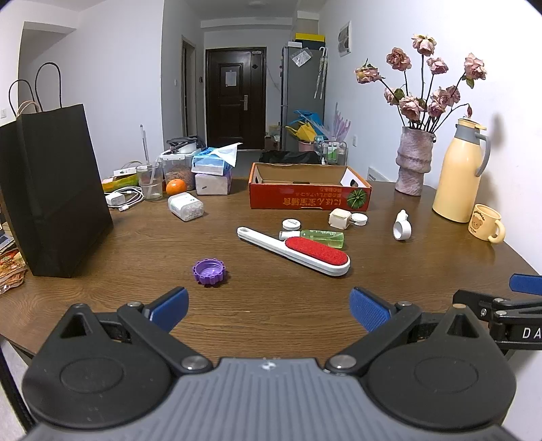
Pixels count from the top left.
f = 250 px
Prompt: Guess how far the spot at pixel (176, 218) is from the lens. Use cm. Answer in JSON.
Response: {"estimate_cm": 61}

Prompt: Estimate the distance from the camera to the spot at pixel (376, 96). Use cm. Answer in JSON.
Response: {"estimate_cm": 154}

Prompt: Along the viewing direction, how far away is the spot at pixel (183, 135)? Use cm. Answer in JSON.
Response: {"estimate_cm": 349}

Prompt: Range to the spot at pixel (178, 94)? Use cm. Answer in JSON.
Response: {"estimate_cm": 305}

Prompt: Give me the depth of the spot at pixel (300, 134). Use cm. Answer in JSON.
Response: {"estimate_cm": 282}

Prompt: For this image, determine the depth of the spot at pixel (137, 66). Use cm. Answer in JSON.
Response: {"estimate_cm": 220}

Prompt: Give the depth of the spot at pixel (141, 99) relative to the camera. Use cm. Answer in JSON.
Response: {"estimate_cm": 240}

